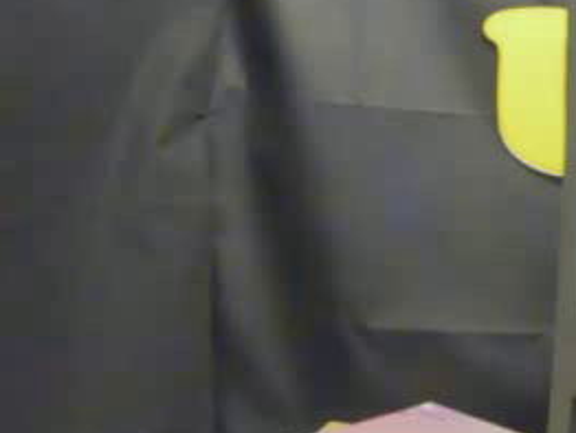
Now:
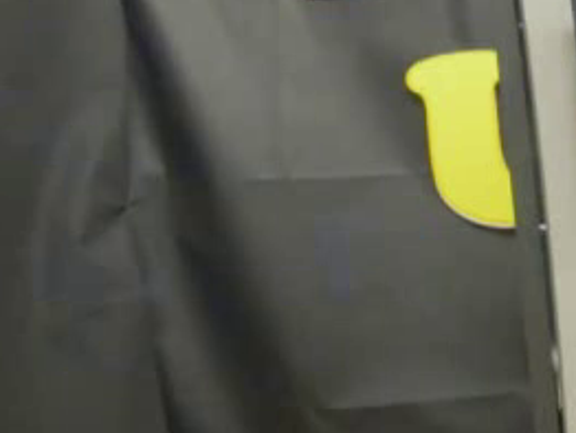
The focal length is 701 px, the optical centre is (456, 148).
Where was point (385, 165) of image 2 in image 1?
[453, 104]
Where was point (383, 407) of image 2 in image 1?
[415, 332]
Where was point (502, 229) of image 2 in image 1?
[552, 176]
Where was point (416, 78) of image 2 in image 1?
[493, 26]
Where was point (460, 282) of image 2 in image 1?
[506, 222]
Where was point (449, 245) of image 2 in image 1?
[502, 185]
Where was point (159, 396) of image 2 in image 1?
[206, 300]
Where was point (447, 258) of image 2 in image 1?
[498, 198]
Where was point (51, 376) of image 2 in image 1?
[108, 266]
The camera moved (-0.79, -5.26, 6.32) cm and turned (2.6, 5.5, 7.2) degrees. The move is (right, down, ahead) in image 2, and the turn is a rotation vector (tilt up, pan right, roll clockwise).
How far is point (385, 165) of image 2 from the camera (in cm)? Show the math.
In image 1: (453, 104)
Lens distortion: too large to triangulate
Depth by eye ≈ 107.7 cm
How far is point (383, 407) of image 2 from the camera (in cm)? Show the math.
In image 1: (415, 332)
Lens distortion: too large to triangulate
Depth by eye ≈ 97.6 cm
